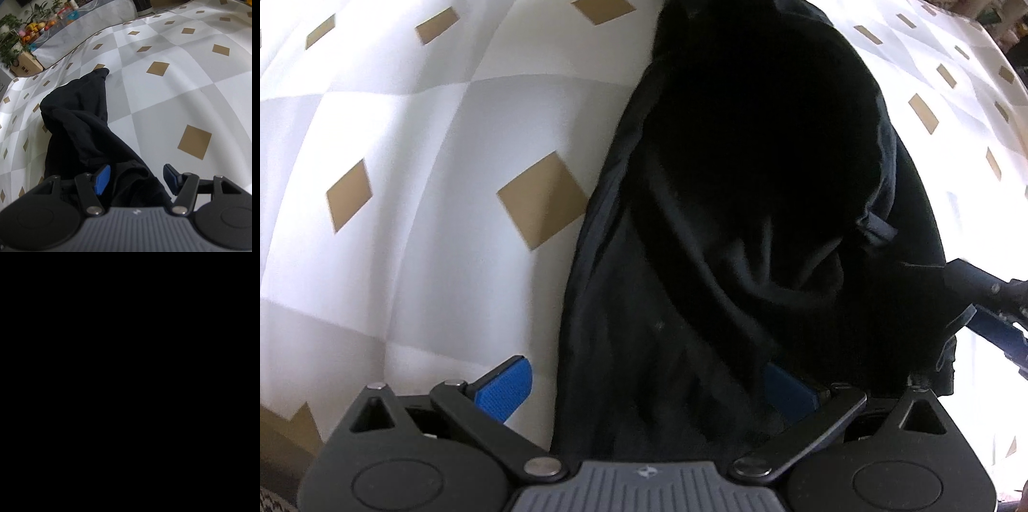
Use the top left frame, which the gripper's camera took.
1. Please tell me the depth of the checked worktop at pixel [191, 81] as seen from the camera. Give it in inches. A rough figure will do.
10 inches.
2. Please tell me the depth of the spot at [80, 119] as seen from the camera. Give it in inches. A rough figure will do.
9 inches.
3. Please tell me the depth of the spot at [123, 35] as seen from the camera. Give it in inches. A rough figure will do.
22 inches.
